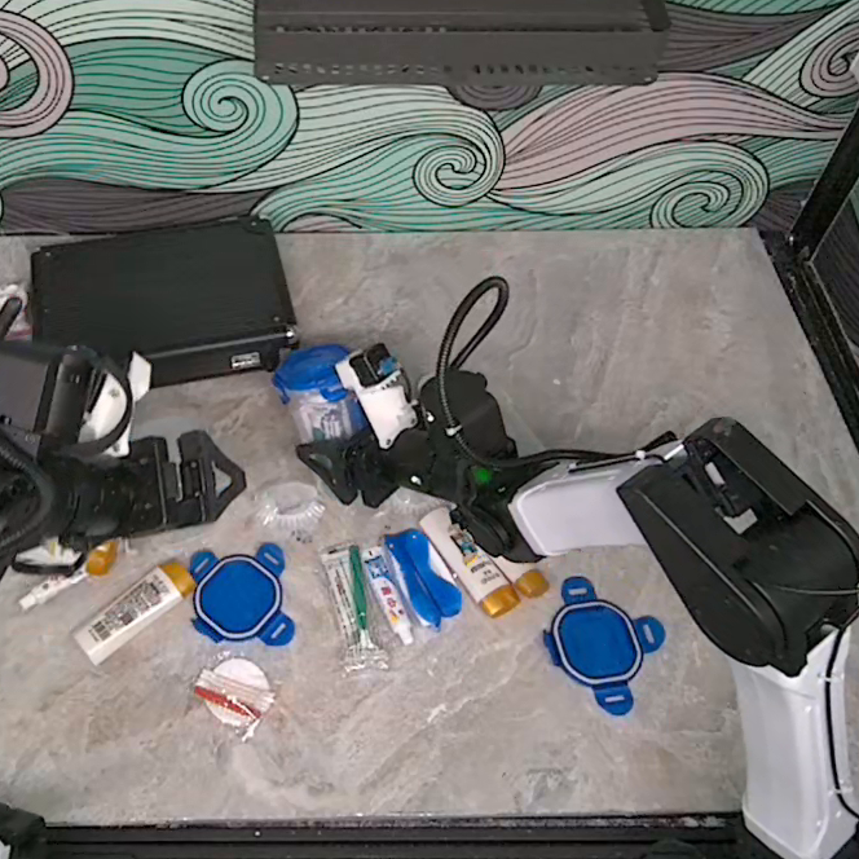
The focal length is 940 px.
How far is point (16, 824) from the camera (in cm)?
65.9
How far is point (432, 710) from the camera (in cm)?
85.2
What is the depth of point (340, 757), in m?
0.83
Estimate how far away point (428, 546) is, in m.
0.95
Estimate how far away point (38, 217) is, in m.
1.25
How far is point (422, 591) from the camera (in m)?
0.92
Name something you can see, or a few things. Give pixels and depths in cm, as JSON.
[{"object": "blue toothbrush packet", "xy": [430, 591], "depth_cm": 92.1}, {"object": "white tube orange cap", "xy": [173, 582], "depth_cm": 91.0}, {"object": "round red white packet", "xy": [236, 691], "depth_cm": 85.9}]
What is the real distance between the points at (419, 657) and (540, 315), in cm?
46.2
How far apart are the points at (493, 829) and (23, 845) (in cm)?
39.8
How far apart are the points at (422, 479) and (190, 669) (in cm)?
27.9
